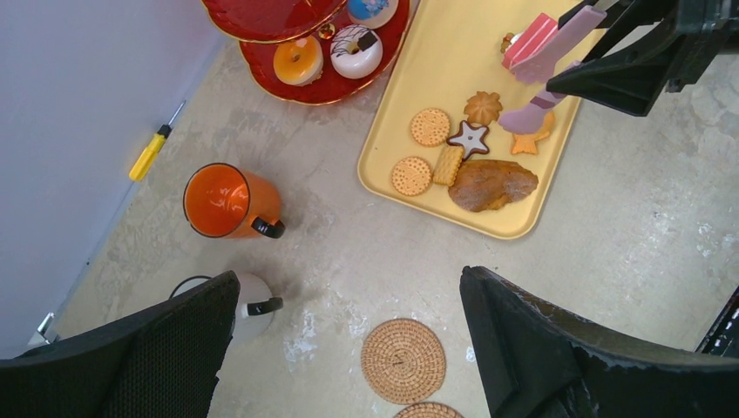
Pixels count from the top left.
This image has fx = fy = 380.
Operator: After mirroring the image left-to-right, would the orange mug at (228,200) sit to the right or left of the croissant?
Robot: Right
Operator: If the white mug at (248,305) and the croissant swapped places, which one would move leftward in the picture, the white mug at (248,305) or the croissant?
Robot: The croissant
Operator: If I put my fingers on the left side of the orange mug at (228,200), from the camera's view, are they between the orange mug at (228,200) and the orange star pastry?
Robot: No
Operator: To bring the orange star pastry to the middle of the view, should the image content be dragged left or right?
Robot: Left
Operator: Tapping the white mug at (248,305) on its left edge sends it which way, away from the centre or toward the centre of the image?
Robot: Toward the centre
